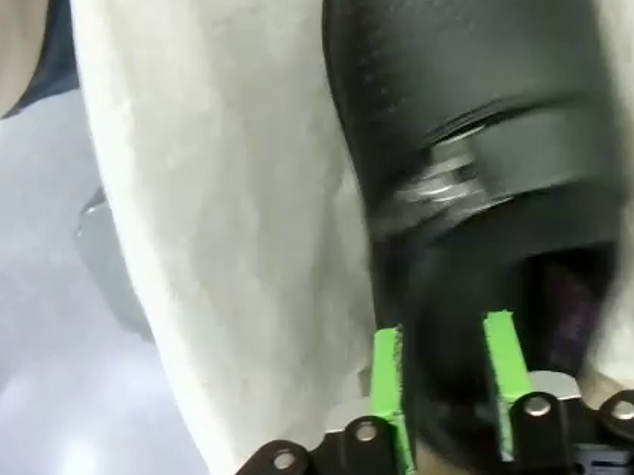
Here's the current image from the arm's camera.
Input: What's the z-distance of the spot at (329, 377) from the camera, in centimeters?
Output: 19.5 cm
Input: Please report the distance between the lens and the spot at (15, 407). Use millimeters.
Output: 1664 mm
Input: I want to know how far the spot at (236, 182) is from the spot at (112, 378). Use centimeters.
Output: 155.6 cm
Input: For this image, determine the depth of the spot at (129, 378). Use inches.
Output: 59.8 in
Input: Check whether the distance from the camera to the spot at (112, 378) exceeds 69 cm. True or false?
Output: True
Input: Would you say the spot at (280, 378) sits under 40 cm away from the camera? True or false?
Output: True
